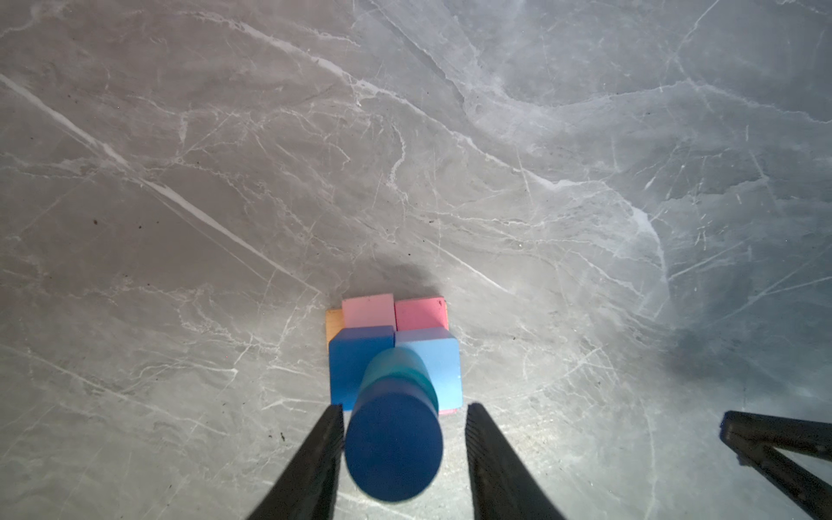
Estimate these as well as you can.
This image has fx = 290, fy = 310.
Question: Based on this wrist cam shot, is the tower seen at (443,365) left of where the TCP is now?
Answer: no

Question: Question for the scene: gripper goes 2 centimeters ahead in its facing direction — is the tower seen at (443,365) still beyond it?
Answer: yes

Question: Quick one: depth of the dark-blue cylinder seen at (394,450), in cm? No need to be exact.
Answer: 9

